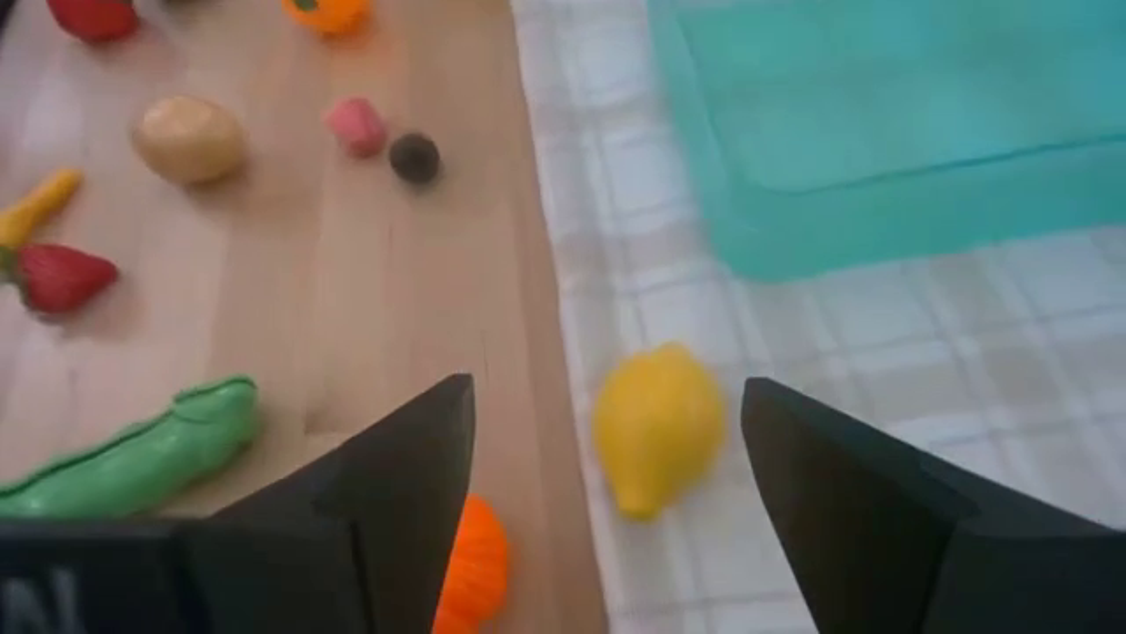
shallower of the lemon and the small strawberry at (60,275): The lemon.
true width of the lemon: 1.6 inches.
